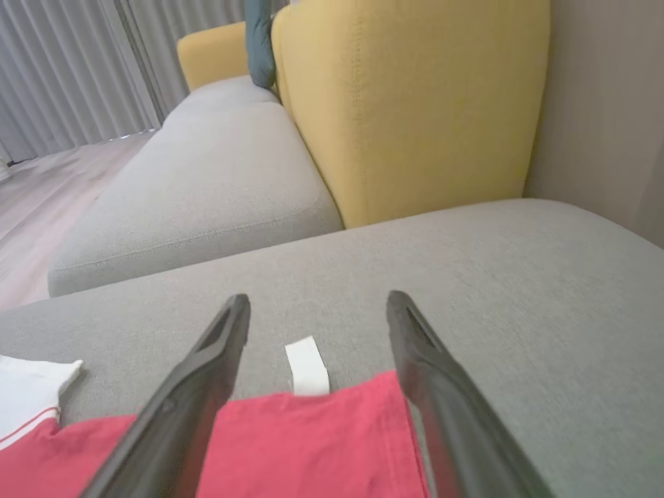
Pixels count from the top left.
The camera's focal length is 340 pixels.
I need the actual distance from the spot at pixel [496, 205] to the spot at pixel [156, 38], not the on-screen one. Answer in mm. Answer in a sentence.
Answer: As the crow flies, the spot at pixel [496, 205] to the spot at pixel [156, 38] is 3642mm.
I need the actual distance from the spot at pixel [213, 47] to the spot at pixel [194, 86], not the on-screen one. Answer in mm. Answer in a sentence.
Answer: As the crow flies, the spot at pixel [213, 47] to the spot at pixel [194, 86] is 312mm.
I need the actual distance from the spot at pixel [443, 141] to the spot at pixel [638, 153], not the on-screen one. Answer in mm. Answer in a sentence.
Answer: As the crow flies, the spot at pixel [443, 141] to the spot at pixel [638, 153] is 234mm.
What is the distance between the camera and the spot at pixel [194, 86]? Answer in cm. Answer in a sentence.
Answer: Looking through the camera, the spot at pixel [194, 86] is about 259cm away.
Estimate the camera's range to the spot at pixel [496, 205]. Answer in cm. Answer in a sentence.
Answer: Along the camera's viewing axis, the spot at pixel [496, 205] is 49cm out.
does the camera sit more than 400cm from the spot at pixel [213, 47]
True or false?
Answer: false
